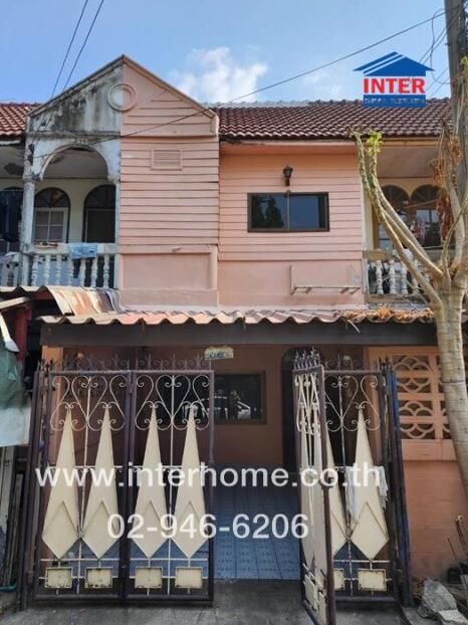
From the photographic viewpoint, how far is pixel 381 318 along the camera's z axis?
4.75 meters

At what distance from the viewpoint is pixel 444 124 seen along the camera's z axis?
15.4 feet

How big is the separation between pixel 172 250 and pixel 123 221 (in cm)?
110

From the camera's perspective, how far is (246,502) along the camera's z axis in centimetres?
706

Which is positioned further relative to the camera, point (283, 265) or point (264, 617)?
point (283, 265)

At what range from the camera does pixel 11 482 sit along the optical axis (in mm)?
4643

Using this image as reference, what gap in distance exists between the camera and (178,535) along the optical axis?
13.5 ft

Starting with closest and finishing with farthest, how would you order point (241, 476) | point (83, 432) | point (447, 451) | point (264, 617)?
point (264, 617)
point (447, 451)
point (83, 432)
point (241, 476)

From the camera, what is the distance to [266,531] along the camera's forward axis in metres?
5.95

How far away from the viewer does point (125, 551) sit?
13.2 ft

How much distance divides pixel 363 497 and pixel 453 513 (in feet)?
4.65

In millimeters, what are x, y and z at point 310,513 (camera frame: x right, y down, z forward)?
(796, 2089, 4081)

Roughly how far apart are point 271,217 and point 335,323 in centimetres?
364

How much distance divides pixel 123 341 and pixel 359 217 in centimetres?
527

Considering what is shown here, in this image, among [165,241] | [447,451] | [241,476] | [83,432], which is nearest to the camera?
[447,451]

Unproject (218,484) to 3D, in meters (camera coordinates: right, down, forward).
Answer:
(-0.33, 3.56, 8.09)

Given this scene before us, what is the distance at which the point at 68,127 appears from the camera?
24.3 feet

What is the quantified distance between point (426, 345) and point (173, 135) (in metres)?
5.83

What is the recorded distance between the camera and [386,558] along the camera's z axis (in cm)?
451

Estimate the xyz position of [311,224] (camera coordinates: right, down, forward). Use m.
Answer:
(1.55, -1.76, 7.77)

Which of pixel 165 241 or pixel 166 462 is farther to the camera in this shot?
pixel 166 462

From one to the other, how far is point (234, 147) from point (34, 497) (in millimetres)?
6633

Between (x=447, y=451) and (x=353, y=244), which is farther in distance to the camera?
(x=353, y=244)
